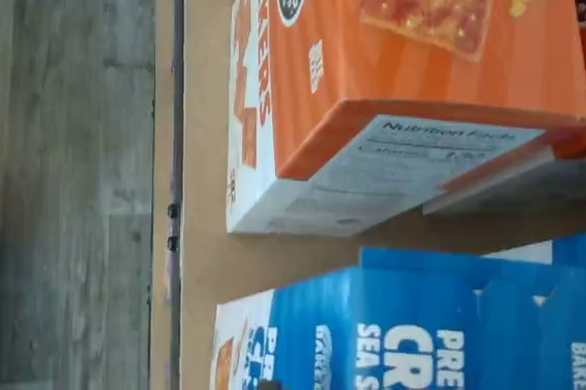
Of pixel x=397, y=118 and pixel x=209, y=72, pixel x=209, y=72 is lower.
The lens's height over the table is 34.4 centimetres.
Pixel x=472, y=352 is 21.5 centimetres above the table.
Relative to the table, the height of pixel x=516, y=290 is 21.4 centimetres.
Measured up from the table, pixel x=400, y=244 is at 0.0 centimetres.
